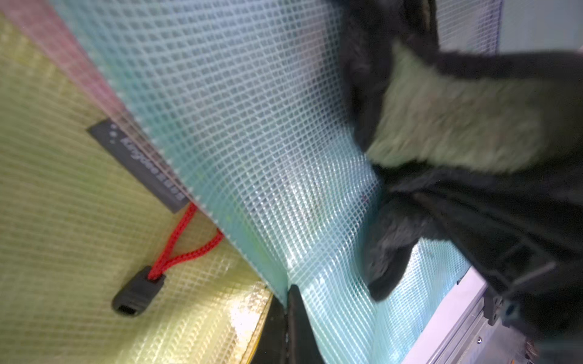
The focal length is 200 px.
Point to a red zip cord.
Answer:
(172, 243)

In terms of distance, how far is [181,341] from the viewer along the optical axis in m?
0.093

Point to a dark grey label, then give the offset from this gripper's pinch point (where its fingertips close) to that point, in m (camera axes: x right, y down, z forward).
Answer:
(138, 166), offset (-0.052, -0.055, -0.025)

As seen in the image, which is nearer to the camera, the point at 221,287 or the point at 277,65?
the point at 277,65

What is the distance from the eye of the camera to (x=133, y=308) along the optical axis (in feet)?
0.268

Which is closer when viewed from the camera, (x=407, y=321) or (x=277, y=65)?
(x=277, y=65)

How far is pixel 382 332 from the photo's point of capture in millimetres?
153

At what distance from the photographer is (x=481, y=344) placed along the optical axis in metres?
0.326

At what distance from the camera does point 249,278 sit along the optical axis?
102 mm

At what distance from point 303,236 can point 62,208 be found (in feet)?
0.296

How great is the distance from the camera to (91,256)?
0.238 ft

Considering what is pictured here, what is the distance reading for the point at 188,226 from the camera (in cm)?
8.6

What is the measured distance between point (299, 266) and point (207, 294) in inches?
1.79

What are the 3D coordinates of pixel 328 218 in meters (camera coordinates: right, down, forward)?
(0.021, 0.020, 0.108)

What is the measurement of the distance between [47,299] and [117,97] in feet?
0.227

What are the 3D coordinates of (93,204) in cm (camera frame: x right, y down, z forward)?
(-6.6, 0.8, 6.8)

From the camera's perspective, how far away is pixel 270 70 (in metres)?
0.073

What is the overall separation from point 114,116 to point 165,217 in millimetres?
37

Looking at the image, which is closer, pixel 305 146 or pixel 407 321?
pixel 305 146
